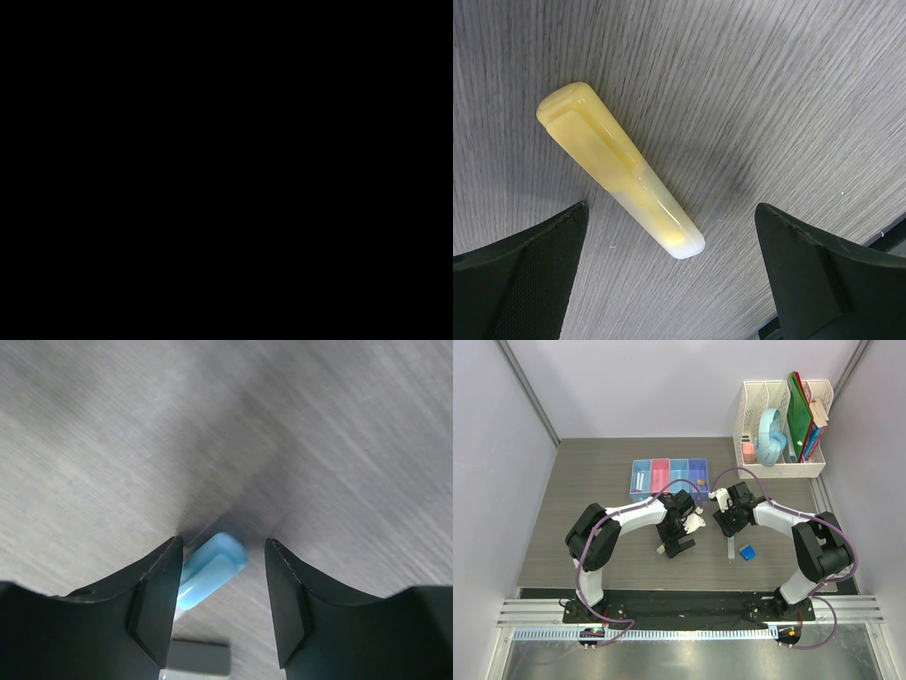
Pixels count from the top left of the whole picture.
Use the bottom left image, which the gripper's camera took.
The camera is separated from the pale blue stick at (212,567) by 136mm.
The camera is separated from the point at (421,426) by 125mm.
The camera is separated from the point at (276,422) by 125mm.
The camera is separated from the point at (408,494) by 139mm.
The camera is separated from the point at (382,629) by 43mm.
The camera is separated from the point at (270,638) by 183mm.
